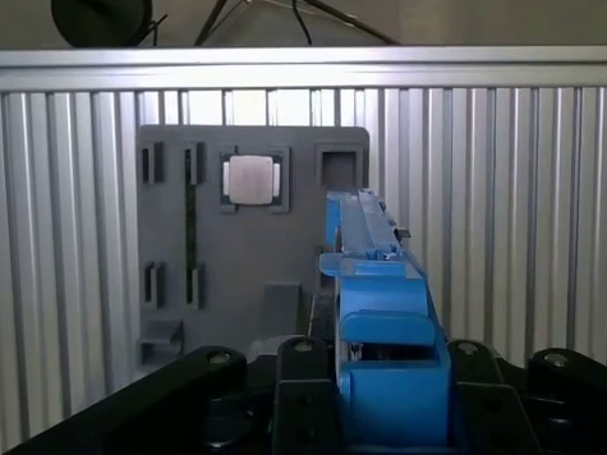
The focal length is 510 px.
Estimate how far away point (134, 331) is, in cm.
45.4
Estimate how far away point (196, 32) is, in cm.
123.5
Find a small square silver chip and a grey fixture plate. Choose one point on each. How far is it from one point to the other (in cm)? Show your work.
Small square silver chip: pixel (253, 180), depth ~ 43.9 cm
Grey fixture plate: pixel (247, 263), depth ~ 45.0 cm
Offset in the image plane ~ 7.5 cm
Depth offset = 45.0 - 43.9 = 1.1 cm
Distance = sqrt(offset in the image plane**2 + depth offset**2) = sqrt(7.5**2 + 1.1**2) = 7.6 cm
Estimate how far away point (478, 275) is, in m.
0.470
